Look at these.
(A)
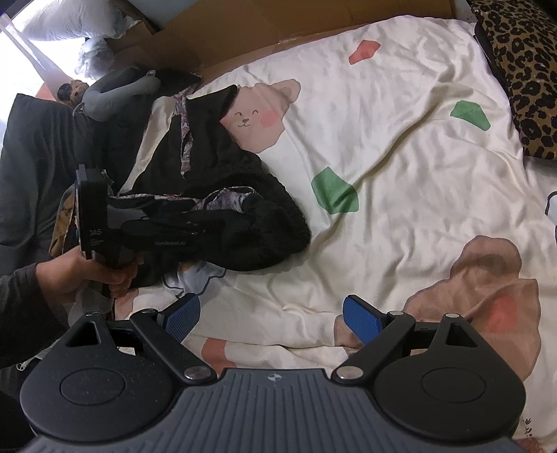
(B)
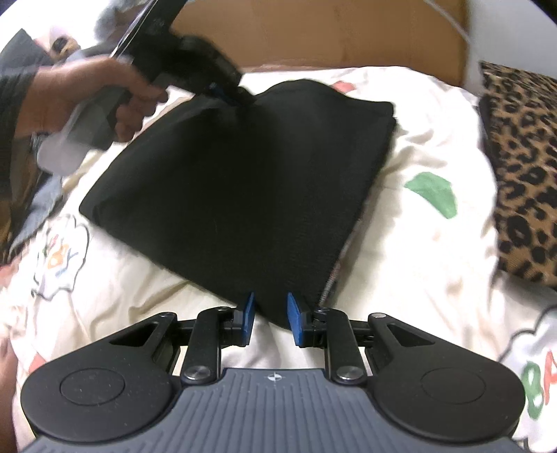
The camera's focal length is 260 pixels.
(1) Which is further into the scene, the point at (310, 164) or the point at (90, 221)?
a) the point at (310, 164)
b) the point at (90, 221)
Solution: b) the point at (90, 221)
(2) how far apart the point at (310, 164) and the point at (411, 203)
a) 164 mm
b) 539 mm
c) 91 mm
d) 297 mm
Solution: c) 91 mm
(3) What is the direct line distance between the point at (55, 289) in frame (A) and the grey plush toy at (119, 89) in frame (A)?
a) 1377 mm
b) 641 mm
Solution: b) 641 mm
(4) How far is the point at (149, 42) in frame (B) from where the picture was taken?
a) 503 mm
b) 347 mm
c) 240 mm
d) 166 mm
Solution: d) 166 mm
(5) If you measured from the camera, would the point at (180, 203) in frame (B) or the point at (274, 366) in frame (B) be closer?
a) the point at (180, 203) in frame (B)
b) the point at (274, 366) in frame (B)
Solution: b) the point at (274, 366) in frame (B)
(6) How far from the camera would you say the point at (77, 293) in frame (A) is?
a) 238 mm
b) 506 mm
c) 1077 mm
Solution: a) 238 mm
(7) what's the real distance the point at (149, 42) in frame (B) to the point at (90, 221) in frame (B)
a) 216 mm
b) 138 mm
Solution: a) 216 mm
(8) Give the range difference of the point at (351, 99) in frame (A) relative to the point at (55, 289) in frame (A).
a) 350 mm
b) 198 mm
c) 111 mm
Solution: c) 111 mm
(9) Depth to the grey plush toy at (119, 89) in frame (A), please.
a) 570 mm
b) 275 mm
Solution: a) 570 mm
